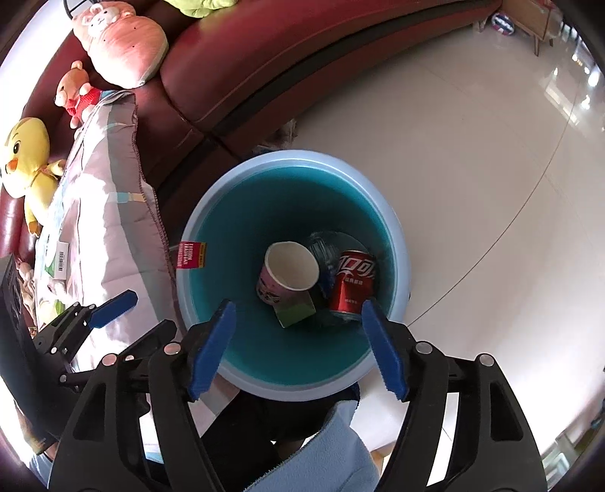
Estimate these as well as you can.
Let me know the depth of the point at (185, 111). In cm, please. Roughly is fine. 39 cm.
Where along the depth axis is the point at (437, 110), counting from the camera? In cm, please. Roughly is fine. 58 cm.
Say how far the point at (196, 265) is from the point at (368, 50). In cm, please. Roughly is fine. 70 cm.
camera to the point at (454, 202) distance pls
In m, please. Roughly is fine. 0.53 m.
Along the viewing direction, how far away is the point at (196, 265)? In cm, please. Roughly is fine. 25 cm.
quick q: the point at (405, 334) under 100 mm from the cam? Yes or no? Yes.
